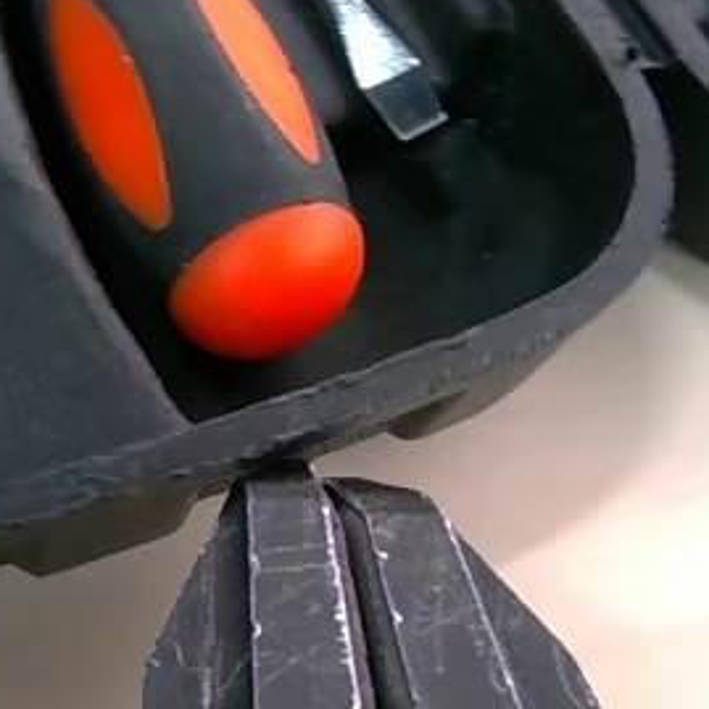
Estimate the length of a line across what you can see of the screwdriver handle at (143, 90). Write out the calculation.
Physical span ≈ 2.5 cm
Endpoints: (66, 130), (269, 28)
Apparent span = √((269 − 66)² + (130 − 28)²) = 227 px
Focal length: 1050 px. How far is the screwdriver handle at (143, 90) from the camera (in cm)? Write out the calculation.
Depth = focal length × physical span ÷ apparent span = 1050 × 2.5 ÷ 227 = 11.6 cm
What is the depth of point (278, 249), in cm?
10.9
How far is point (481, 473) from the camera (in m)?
0.131
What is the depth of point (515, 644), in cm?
7.3
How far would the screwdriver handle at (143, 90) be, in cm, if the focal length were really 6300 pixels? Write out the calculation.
Depth = focal length × physical span ÷ apparent span = 6300 × 2.5 ÷ 227 = 69.4 cm
